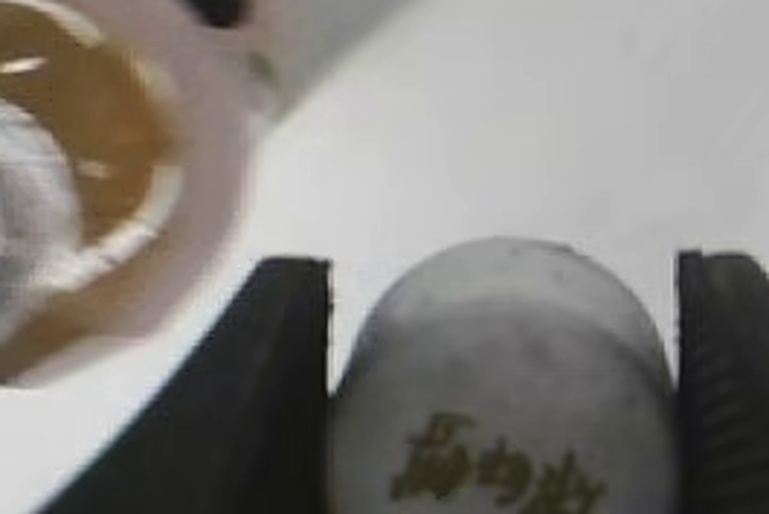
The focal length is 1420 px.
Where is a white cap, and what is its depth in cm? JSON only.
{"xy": [503, 442], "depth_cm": 10.6}
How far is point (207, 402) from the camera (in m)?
0.09
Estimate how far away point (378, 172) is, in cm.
35.9
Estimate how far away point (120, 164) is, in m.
0.18
